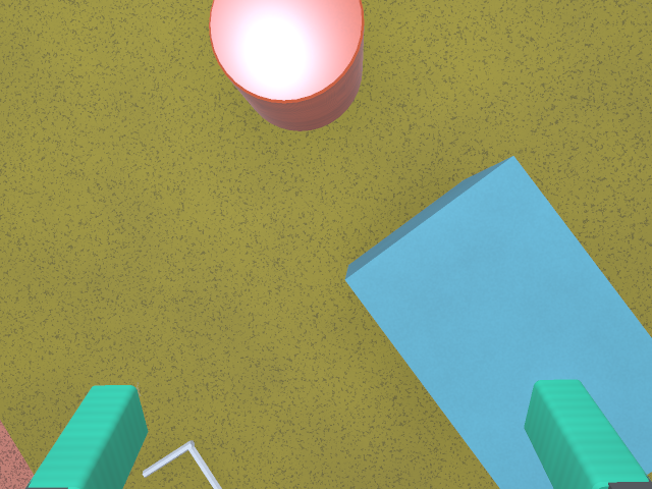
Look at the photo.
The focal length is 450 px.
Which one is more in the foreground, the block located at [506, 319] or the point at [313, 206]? Pretty sure it's the block located at [506, 319].
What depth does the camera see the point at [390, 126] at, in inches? 8in from the camera.
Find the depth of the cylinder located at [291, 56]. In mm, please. Its depth is about 152mm.
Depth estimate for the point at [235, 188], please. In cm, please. It's roughly 20cm from the lens.
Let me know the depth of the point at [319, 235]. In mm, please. About 198mm.
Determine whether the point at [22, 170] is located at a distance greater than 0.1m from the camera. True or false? True
